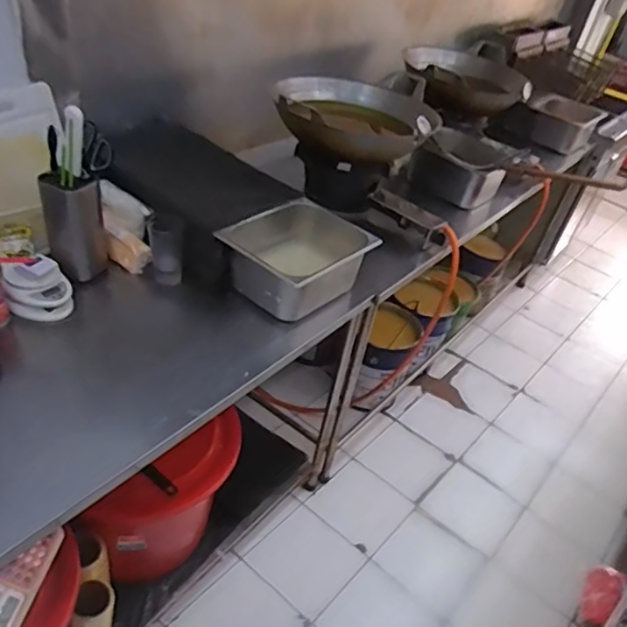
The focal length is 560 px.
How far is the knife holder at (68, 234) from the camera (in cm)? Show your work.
Endpoints: (57, 175), (70, 279)
Real size: about 23.2 cm
Size in pixels = sqrt((70 - 57)^2 + (279 - 175)^2) = 105 px
Distance from the camera = focal length * real size / size in pixels = 560 * 23.2 / 105 = 123.7 cm
